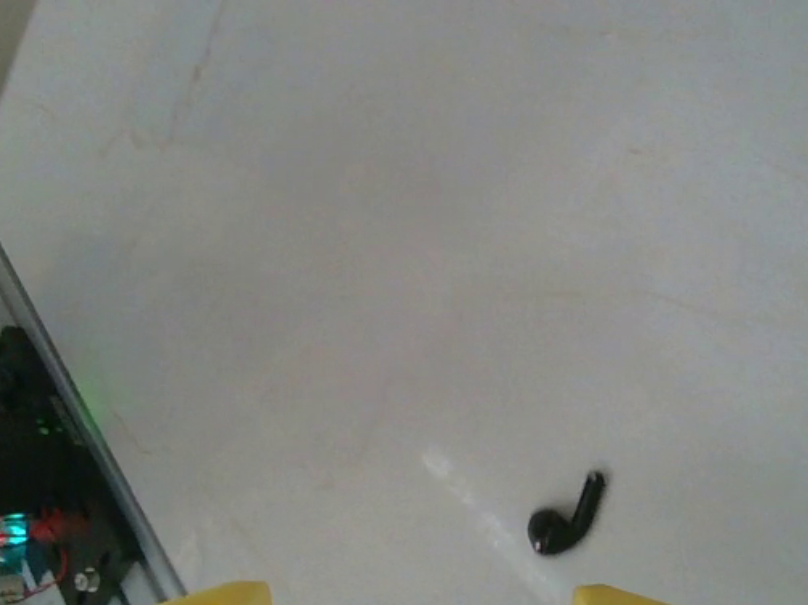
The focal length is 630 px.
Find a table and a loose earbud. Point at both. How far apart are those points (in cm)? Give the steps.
Table: pixel (544, 193), depth ~ 21.5 cm
Loose earbud: pixel (562, 533), depth ~ 20.2 cm
Gap in the image plane ~ 11.3 cm
Depth gap = 21.5 - 20.2 = 1.3 cm
Straight-line distance = sqrt(gap in the image plane**2 + depth gap**2) = sqrt(11.3**2 + 1.3**2) = 11.4 cm
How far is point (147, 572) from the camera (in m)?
0.338
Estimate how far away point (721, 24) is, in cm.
18.5
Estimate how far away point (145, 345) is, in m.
0.344
